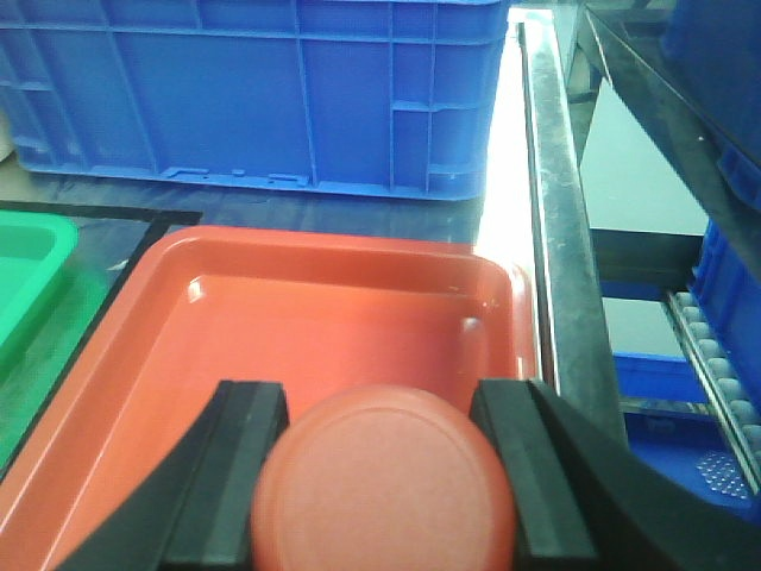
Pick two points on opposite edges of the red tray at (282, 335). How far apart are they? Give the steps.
Real span ≈ 27.8 cm
Endpoints: (37, 428), (484, 260)
Apparent span = sqrt((484 - 37)^2 + (428 - 260)^2) = 478 px
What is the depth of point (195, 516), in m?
0.080
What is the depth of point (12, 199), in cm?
50.8
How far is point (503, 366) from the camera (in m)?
0.342
